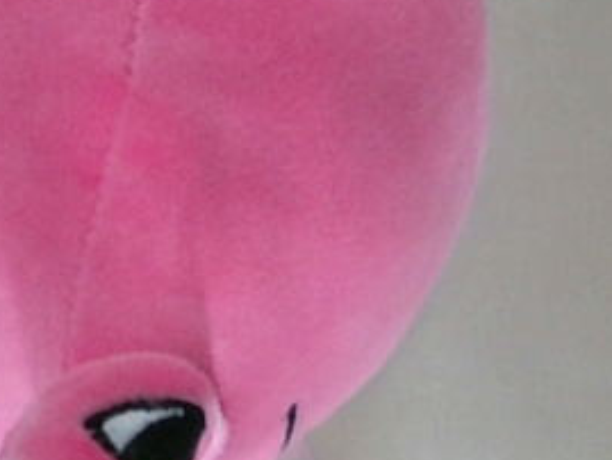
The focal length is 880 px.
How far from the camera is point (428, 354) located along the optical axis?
0.78 metres

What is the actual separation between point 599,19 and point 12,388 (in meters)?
0.46

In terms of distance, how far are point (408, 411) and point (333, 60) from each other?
0.71m

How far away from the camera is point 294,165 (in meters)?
0.16

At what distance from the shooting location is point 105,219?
0.14 m

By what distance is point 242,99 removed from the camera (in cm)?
15.4

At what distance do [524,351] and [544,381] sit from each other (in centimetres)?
5.0

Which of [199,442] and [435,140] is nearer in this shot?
[199,442]

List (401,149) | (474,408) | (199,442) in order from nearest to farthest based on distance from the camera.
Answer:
1. (199,442)
2. (401,149)
3. (474,408)

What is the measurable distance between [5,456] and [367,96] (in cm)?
9.1

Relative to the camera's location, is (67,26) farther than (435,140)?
No

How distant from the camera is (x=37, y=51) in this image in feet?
0.50

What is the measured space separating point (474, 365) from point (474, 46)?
0.63 m

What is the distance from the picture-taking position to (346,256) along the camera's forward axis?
162 mm

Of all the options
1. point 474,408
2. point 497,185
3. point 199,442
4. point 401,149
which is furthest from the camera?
point 474,408

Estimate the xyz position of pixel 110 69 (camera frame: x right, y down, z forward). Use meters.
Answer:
(-0.034, -0.028, 0.149)

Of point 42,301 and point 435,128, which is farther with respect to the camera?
point 435,128

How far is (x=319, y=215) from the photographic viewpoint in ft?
0.52

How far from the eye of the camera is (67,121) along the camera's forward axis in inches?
5.83

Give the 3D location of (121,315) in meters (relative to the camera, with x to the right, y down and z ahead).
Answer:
(-0.030, 0.014, 0.139)

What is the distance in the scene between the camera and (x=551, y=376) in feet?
2.59

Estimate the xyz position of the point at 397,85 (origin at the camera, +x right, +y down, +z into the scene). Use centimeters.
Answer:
(1.7, -2.7, 17.2)

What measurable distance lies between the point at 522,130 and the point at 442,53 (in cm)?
42.8
